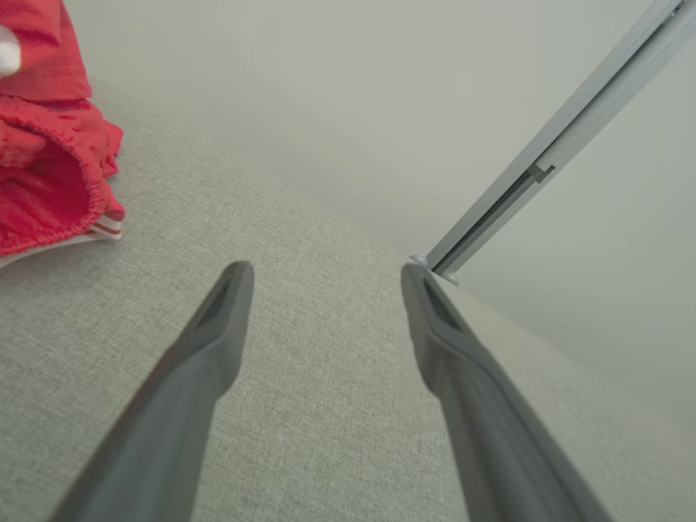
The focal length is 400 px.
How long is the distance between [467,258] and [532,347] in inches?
13.80

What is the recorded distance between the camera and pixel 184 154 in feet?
1.14

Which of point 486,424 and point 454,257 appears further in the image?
point 454,257

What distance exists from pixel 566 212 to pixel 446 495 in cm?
60.5

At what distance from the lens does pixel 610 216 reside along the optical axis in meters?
0.69

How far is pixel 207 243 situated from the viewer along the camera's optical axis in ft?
0.91

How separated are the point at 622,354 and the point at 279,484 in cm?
88.5

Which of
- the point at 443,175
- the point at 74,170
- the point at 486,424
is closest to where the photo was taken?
the point at 486,424

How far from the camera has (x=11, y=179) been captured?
0.18m

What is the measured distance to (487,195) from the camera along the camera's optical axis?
689 mm

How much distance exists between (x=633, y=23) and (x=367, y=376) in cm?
61.2

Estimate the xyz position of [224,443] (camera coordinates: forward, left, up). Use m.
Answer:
(0.188, 0.058, -0.086)

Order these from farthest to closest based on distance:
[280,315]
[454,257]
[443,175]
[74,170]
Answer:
[454,257]
[443,175]
[280,315]
[74,170]

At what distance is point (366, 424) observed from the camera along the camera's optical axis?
0.24 meters

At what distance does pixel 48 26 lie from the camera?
6.42 inches

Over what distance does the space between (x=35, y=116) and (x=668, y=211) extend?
0.84 meters

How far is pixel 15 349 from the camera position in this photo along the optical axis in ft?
0.55

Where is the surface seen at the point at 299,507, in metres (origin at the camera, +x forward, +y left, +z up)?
(0.186, 0.023, -0.115)

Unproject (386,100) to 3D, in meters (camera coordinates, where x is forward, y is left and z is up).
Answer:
(0.622, -0.061, 0.254)

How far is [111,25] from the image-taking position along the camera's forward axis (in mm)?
610

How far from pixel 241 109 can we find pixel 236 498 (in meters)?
0.61

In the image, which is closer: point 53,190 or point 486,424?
point 486,424
